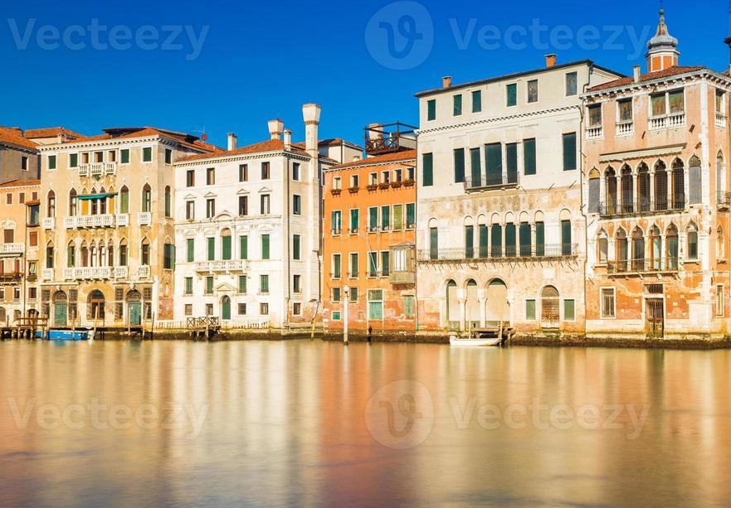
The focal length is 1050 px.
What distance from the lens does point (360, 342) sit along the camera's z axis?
55419mm

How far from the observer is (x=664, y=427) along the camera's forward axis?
17.4 m

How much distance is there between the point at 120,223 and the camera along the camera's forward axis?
66.8m

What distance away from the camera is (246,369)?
3502cm

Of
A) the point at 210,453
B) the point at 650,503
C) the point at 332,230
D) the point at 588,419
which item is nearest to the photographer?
the point at 650,503

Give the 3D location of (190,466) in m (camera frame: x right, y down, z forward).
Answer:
(-2.33, 2.84, 14.13)

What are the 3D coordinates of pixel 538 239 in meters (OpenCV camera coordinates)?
(8.29, -0.71, 49.58)

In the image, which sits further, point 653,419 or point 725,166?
point 725,166

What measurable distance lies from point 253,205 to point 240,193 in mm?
1306

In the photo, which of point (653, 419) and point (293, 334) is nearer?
point (653, 419)

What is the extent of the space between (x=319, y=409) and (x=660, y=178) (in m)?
28.1

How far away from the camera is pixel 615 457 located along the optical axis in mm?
14172

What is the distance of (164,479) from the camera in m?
13.2

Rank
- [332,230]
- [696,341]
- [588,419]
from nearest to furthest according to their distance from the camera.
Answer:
1. [588,419]
2. [696,341]
3. [332,230]

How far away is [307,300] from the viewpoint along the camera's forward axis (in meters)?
63.0

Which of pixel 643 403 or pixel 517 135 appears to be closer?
pixel 643 403

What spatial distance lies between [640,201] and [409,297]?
579 inches

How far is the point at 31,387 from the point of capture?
2815 cm

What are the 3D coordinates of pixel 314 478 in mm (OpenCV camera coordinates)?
(-638, 2808, 13136)

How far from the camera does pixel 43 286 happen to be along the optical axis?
69.8m

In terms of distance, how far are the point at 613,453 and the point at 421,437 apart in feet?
10.6

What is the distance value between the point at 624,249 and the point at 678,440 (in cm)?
3148

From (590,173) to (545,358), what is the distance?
12084 millimetres
